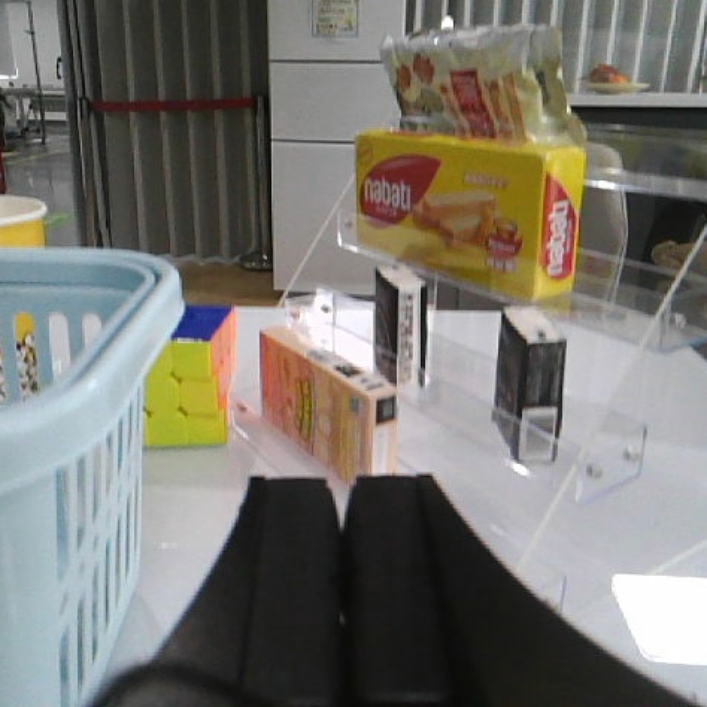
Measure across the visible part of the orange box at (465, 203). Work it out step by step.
Actual size: about 9.5 cm
Endpoints: (460, 279), (471, 139)
Size in the image = sqrt((471 - 460)^2 + (279 - 139)^2) = 140 px
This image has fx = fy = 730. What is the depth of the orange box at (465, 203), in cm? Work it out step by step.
Distance from the camera = focal length * actual size / size in the image = 730 * 9.5 / 140 = 49.5 cm
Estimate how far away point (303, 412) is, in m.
0.554
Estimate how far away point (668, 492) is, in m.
0.534
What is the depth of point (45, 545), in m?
0.254
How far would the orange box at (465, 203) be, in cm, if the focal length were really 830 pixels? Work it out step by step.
Distance from the camera = focal length * actual size / size in the image = 830 * 9.5 / 140 = 56.3 cm
